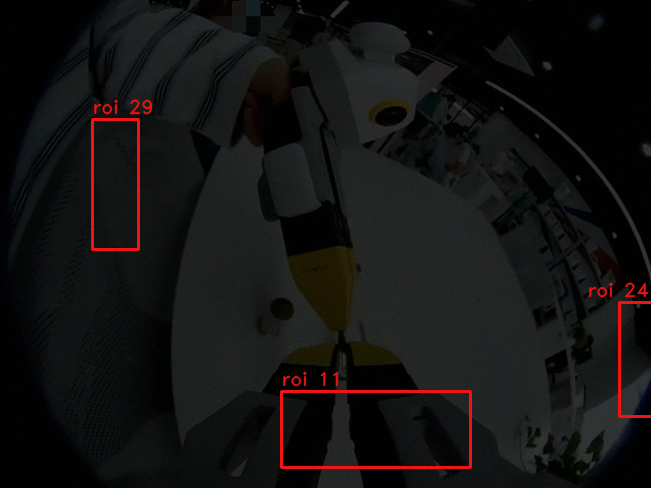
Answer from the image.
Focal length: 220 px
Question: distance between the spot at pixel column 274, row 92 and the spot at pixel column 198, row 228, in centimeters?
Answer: 19.6

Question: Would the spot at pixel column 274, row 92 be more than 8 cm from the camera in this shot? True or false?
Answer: true

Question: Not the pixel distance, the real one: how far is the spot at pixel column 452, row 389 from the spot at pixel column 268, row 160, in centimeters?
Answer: 38.4

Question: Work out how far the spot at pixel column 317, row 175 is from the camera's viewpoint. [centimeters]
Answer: 9.1

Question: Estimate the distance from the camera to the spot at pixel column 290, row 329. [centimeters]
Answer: 21.6

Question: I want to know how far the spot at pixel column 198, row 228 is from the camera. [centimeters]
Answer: 22.6

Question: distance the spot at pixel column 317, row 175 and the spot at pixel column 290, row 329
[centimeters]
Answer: 17.7

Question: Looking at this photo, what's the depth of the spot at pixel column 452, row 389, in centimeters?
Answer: 25.6

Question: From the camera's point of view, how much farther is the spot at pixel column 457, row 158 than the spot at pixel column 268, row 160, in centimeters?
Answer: 170.1

